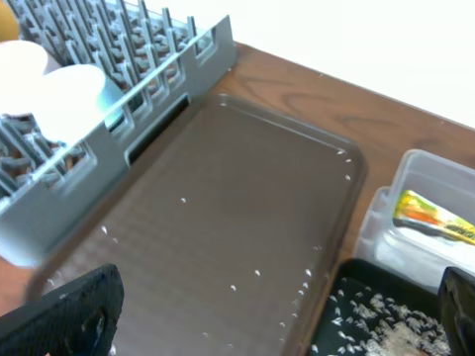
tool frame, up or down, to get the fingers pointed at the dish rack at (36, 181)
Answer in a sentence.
For pointing at the dish rack at (36, 181), the required vertical shift in the tool frame is down.
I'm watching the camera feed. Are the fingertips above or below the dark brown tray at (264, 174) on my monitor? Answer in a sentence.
In the picture, the fingertips are below the dark brown tray at (264, 174).
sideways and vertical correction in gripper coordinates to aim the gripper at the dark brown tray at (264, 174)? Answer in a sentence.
To line the gripper up with the dark brown tray at (264, 174) in its own frame, it should move 0.8 in to the left and 4.8 in down.
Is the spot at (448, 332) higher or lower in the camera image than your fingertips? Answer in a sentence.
The spot at (448, 332) is lower in the camera image.
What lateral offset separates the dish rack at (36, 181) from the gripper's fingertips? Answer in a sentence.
The arm's lateral step to align the jaws with the dish rack at (36, 181) is 9.9 in to the left.
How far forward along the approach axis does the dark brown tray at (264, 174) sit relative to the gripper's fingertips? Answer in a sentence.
Depth-wise, along the approach, the dark brown tray at (264, 174) lies in front of the fingers by 14.1 in.
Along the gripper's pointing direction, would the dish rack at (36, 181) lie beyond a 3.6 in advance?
yes
